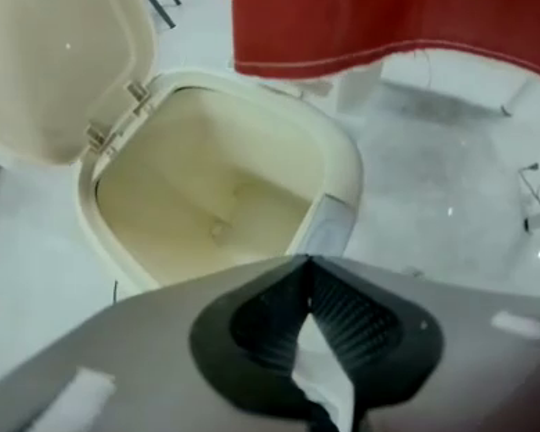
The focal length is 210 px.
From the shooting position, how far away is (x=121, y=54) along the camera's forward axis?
154 millimetres

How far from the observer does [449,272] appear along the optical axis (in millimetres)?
456

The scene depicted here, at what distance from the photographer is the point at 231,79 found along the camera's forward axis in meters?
0.19

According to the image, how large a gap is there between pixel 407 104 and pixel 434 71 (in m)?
0.25

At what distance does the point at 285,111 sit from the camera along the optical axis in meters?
0.19

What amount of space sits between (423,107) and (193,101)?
2.385 feet

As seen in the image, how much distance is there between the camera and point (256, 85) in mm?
188

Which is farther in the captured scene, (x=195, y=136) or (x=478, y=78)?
(x=478, y=78)

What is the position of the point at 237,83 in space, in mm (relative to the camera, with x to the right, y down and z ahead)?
(-39, -137, 192)

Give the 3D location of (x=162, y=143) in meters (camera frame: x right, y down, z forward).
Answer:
(-0.143, -0.087, 0.251)

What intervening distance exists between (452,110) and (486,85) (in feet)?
0.98

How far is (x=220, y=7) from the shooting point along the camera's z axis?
0.90 metres

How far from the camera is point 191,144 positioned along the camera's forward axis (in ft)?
0.94

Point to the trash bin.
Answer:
(331,157)

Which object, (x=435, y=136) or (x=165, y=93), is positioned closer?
(x=165, y=93)

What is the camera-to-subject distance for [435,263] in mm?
468

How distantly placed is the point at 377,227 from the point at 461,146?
1.362 feet

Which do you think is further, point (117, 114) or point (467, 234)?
point (467, 234)
